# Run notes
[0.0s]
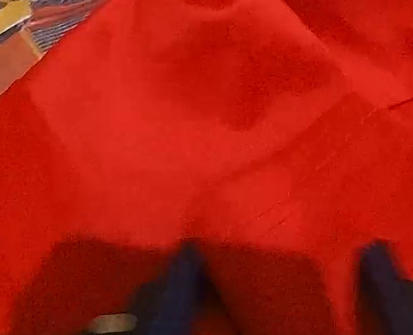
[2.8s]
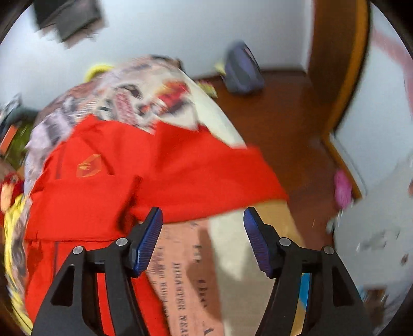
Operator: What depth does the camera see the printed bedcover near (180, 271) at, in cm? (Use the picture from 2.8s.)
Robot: 17 cm
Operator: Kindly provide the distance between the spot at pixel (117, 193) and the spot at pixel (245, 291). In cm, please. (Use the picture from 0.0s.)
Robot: 5 cm
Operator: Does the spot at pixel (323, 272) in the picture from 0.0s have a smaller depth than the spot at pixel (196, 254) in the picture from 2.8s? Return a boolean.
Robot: true
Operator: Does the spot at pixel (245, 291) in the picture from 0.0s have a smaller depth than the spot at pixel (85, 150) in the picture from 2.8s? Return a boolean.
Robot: true
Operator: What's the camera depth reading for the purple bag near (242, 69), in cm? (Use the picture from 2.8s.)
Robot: 103 cm
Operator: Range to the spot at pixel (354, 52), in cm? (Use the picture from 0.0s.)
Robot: 15 cm
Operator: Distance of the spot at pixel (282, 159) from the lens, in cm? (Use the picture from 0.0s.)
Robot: 13 cm
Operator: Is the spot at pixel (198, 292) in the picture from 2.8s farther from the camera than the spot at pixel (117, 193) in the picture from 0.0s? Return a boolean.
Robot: true
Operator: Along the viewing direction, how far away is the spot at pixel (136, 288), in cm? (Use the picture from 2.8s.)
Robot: 15 cm
